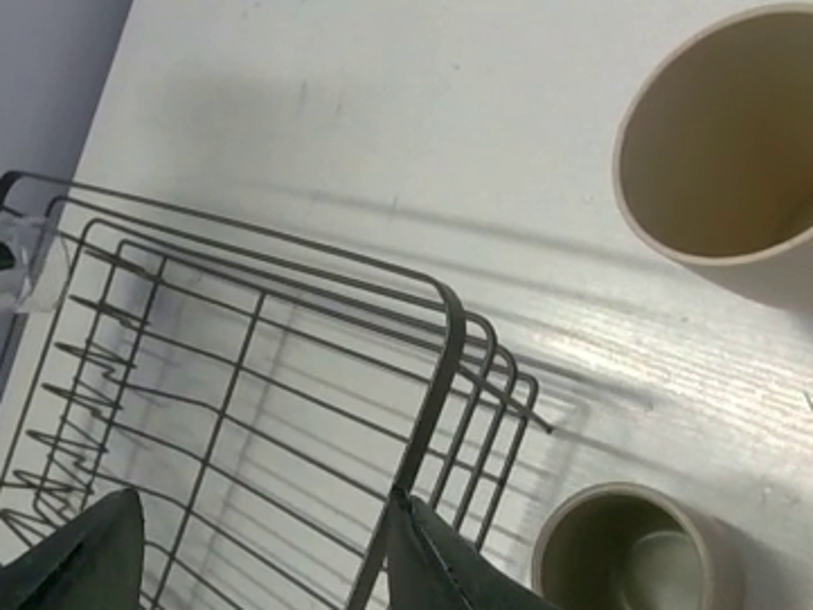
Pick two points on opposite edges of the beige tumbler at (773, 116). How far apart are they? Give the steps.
Actual size: about 8.9 cm
Endpoints: (773, 7), (773, 305)
Size in pixels = 305 - 7 = 298 px
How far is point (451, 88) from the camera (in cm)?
47.4
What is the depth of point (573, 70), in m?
0.42
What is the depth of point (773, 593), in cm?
31.9
